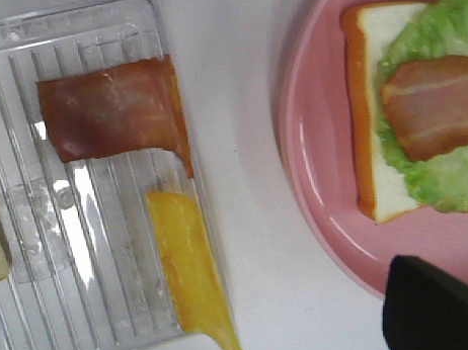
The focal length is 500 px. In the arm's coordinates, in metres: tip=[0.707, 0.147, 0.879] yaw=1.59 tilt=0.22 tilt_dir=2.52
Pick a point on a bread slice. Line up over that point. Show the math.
Bread slice: pixel (371, 25)
Going straight down, the gripper lands at: (142, 171)
Offset right in the picture ≈ 0.108 m
Offset up in the picture ≈ 0.075 m
Picture right, in the arm's axes = (cos(yaw), sin(yaw)) = (cos(1.59), sin(1.59)) = (-0.019, 1.000)
Picture up, in the arm's axes = (-sin(yaw), cos(yaw)) = (-1.000, -0.019)
Move = offset right × picture right + offset up × picture up = 0.108 × (-0.019, 1.000) + 0.075 × (-1.000, -0.019) = (-0.077, 0.107) m
Goal = tip + move = (0.707, 0.147) + (-0.077, 0.107) = (0.630, 0.254) m
Distance to move = √((-0.077)² + 0.107²) = 0.132 m
Lined up before moving (within 0.02 m)? 0.132 ≥ 0.02, so no
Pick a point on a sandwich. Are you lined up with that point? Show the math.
Sandwich: pixel (430, 63)
Going straight down, the gripper lands at: (142, 171)
Offset right in the picture ≈ 0.134 m
Offset up in the picture ≈ 0.057 m
Picture right, in the arm's axes = (cos(yaw), sin(yaw)) = (cos(1.59), sin(1.59)) = (-0.019, 1.000)
Picture up, in the arm's axes = (-sin(yaw), cos(yaw)) = (-1.000, -0.019)
Move = offset right × picture right + offset up × picture up = 0.134 × (-0.019, 1.000) + 0.057 × (-1.000, -0.019) = (-0.060, 0.133) m
Goal = tip + move = (0.707, 0.147) + (-0.060, 0.133) = (0.647, 0.280) m
Distance to move = √((-0.060)² + 0.133²) = 0.146 m
Lined up (within 0.02 m)? 0.146 ≥ 0.02, so no
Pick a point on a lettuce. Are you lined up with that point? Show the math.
Lettuce: pixel (467, 23)
Going straight down, the gripper lands at: (142, 171)
Offset right in the picture ≈ 0.154 m
Offset up in the picture ≈ 0.076 m
Picture right, in the arm's axes = (cos(yaw), sin(yaw)) = (cos(1.59), sin(1.59)) = (-0.019, 1.000)
Picture up, in the arm's axes = (-sin(yaw), cos(yaw)) = (-1.000, -0.019)
Move = offset right × picture right + offset up × picture up = 0.154 × (-0.019, 1.000) + 0.076 × (-1.000, -0.019) = (-0.079, 0.153) m
Goal = tip + move = (0.707, 0.147) + (-0.079, 0.153) = (0.628, 0.300) m
Distance to move = √((-0.079)² + 0.153²) = 0.172 m
Lined up (within 0.02 m)? 0.172 ≥ 0.02, so no
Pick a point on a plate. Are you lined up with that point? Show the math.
Plate: pixel (467, 246)
Going straight down, the gripper lands at: (142, 171)
Offset right in the picture ≈ 0.185 m
Offset up in the picture ≈ -0.045 m
Picture right, in the arm's axes = (cos(yaw), sin(yaw)) = (cos(1.59), sin(1.59)) = (-0.019, 1.000)
Picture up, in the arm's axes = (-sin(yaw), cos(yaw)) = (-1.000, -0.019)
Move = offset right × picture right + offset up × picture up = 0.185 × (-0.019, 1.000) + (-0.045) × (-1.000, -0.019) = (0.041, 0.186) m
Goal = tip + move = (0.707, 0.147) + (0.041, 0.186) = (0.748, 0.333) m
Distance to move = √(0.041² + 0.186²) = 0.190 m
Lined up (within 0.02 m)? 0.190 ≥ 0.02, so no
